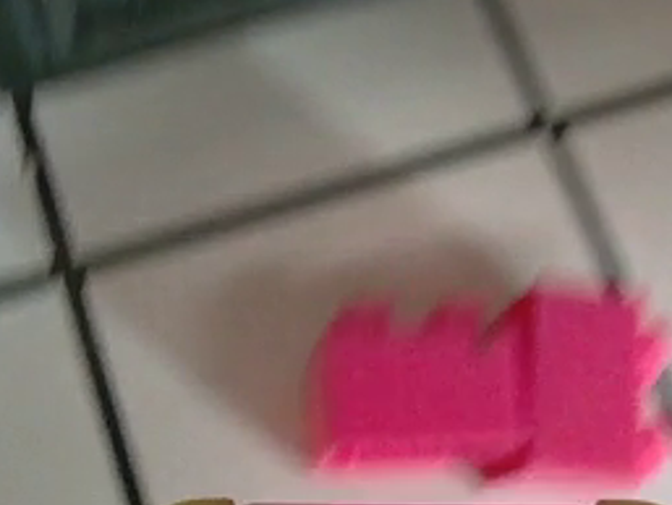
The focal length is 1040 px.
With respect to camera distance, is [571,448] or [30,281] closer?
[571,448]

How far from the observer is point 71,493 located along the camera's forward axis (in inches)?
7.18

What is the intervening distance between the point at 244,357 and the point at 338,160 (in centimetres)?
4.3

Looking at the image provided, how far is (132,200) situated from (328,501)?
0.066 meters

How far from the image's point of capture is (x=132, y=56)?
6.88 inches

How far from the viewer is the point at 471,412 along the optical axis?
16.2cm

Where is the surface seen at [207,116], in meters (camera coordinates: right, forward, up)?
(-0.025, 0.205, 0.027)

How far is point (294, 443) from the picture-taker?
189 millimetres

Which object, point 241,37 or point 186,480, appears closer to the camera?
point 186,480

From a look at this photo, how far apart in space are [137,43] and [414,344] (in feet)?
0.224

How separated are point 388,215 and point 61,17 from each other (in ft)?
0.238

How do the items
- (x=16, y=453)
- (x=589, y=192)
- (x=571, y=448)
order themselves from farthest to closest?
(x=589, y=192) → (x=16, y=453) → (x=571, y=448)

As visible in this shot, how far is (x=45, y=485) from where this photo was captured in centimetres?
18.2

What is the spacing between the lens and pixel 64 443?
18.4 centimetres

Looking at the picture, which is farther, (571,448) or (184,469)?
(184,469)

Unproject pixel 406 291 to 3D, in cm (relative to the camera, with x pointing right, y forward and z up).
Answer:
(1.4, 19.9, -0.7)

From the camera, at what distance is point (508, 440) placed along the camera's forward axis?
16.1cm

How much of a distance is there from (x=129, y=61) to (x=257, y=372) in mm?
60

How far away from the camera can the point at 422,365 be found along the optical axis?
0.537ft

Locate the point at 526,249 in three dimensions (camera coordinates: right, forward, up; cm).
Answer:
(3.8, 20.5, 0.1)

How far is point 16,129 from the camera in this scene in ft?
0.655

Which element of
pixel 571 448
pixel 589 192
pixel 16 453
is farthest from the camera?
pixel 589 192

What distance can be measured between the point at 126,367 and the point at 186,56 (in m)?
0.063
